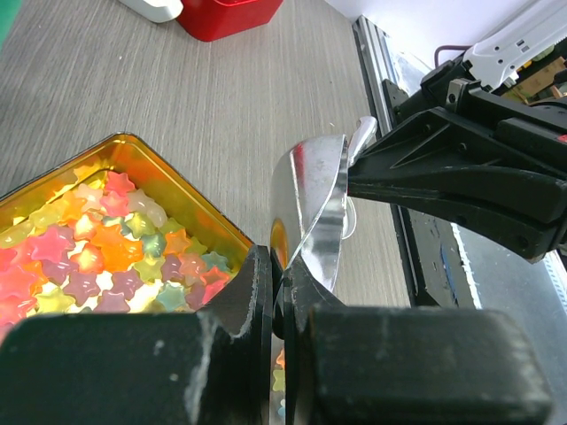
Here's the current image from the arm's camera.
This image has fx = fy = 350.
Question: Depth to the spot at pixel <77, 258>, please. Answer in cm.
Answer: I'd say 22.2 centimeters.

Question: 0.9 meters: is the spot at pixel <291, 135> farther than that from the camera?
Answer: no

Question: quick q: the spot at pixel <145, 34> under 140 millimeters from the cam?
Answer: no

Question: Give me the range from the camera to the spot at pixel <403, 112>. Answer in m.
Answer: About 0.599 meters from the camera.

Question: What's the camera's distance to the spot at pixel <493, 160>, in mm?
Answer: Roughly 184 millimeters from the viewpoint.

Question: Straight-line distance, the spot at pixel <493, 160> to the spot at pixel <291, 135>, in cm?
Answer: ~27.3 centimeters

